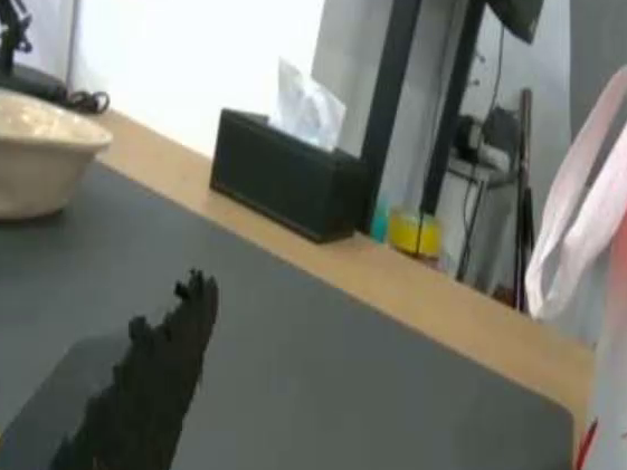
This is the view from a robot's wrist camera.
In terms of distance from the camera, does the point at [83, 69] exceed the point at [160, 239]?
Yes.
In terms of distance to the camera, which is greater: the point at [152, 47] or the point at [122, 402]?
point at [152, 47]
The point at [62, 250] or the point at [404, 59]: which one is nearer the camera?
point at [62, 250]
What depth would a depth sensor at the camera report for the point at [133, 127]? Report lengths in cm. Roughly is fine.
111
